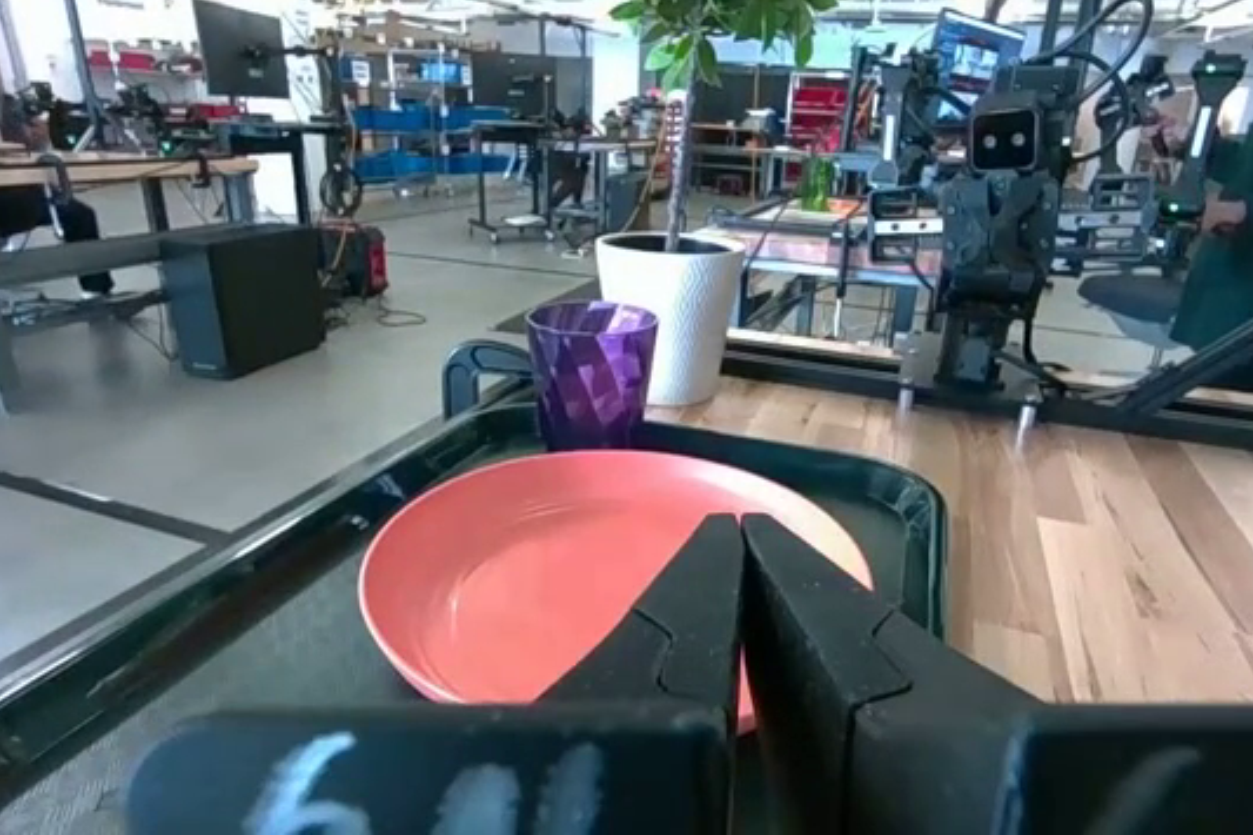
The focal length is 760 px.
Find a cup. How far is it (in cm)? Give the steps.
Location: (593, 337)
Opposite edges: (536, 377), (649, 373)
Span in the image = √((649 − 536)² + (377 − 373)²) = 113 px
True span ≈ 7.8 cm
Distance = focal length × true span / span in the image = 760 × 7.8 / 113 = 52.5 cm
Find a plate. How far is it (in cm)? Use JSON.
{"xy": [511, 565], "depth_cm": 43.0}
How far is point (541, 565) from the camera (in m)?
0.432
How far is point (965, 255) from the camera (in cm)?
52.9
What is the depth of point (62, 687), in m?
0.318
